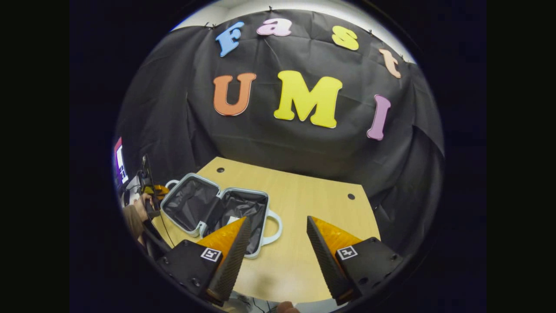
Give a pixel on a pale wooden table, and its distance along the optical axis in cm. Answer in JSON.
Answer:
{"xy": [304, 196], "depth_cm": 67.7}

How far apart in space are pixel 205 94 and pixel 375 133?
117.3 cm

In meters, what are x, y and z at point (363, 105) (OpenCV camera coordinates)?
(0.465, -0.329, 0.586)

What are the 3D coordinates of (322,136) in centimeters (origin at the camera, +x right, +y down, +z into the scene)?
(24.2, -13.8, 71.2)

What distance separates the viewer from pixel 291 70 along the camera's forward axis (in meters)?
0.583

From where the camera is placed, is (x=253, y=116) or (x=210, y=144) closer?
(x=253, y=116)

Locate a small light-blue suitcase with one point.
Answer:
[204, 228]

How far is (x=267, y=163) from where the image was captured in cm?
90.4

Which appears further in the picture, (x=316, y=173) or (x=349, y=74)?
(x=316, y=173)

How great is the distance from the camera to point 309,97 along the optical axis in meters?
0.630

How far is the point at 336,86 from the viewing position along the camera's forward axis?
1.869 ft

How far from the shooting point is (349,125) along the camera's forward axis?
25.62 inches

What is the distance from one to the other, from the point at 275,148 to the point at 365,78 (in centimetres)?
73.6

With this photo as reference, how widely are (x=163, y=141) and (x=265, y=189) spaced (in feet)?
2.670

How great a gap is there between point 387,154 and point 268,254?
93.2cm

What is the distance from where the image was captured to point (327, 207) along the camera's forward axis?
60.9 cm

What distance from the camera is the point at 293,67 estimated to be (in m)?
0.572

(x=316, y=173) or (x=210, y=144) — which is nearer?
(x=316, y=173)

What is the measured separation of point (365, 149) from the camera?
714 millimetres

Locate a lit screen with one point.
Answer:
[119,163]
